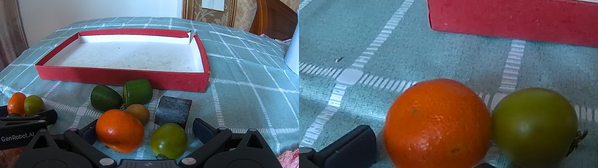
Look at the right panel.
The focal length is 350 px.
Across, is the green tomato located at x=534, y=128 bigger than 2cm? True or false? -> True.
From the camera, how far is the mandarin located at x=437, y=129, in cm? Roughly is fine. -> Roughly 12cm.
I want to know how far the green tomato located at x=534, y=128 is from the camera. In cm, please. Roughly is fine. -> Roughly 13cm.
